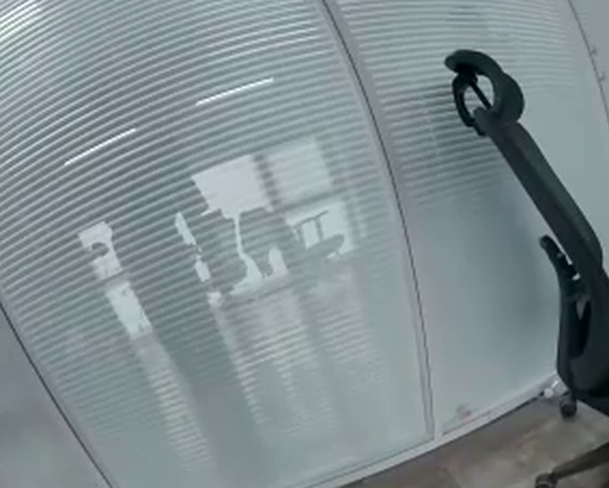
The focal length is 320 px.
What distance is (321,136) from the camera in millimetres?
846

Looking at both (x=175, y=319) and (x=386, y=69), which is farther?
(x=386, y=69)

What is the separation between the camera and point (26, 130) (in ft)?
2.16

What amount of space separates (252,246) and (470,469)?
0.94 metres

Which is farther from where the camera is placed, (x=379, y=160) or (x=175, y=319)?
(x=379, y=160)

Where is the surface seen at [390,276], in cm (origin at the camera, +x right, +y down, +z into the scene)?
(23.2, 8.0, 89.9)

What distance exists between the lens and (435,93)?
0.92m

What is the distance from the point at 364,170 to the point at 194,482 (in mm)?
1019

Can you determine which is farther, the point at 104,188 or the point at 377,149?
the point at 377,149

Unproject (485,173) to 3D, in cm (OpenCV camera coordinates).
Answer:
(52.2, -22.5, 96.7)

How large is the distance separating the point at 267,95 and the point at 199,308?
1.798ft

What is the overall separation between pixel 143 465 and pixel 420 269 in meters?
0.99

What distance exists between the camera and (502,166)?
0.98m

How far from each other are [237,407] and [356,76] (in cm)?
92.8

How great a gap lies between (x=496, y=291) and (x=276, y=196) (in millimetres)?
725

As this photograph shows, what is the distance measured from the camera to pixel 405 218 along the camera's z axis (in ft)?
2.97

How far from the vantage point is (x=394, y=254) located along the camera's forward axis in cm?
90.1

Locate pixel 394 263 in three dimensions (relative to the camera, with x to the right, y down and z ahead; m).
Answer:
(0.242, 0.046, 0.902)

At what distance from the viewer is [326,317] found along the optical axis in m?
0.86

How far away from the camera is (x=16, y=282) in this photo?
642mm

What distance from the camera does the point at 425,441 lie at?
956 mm
